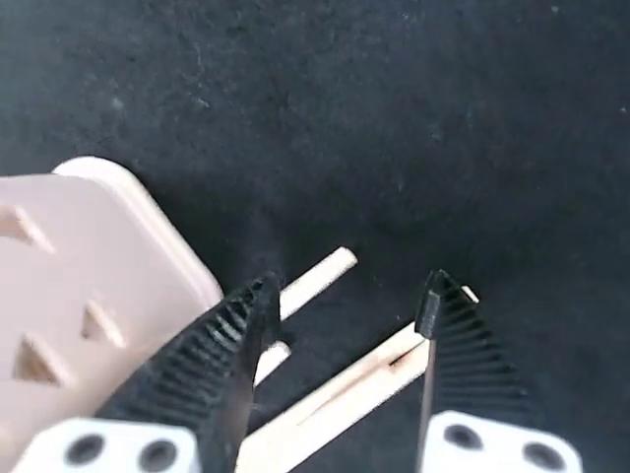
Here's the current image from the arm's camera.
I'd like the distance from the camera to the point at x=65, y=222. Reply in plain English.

Close to 11.5 cm.

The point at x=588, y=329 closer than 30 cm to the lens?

Yes.

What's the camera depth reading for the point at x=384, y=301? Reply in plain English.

I'd estimate 12.6 cm.

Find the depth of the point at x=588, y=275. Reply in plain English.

The camera is 11.3 cm from the point at x=588, y=275.

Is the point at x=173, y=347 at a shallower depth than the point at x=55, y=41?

Yes.

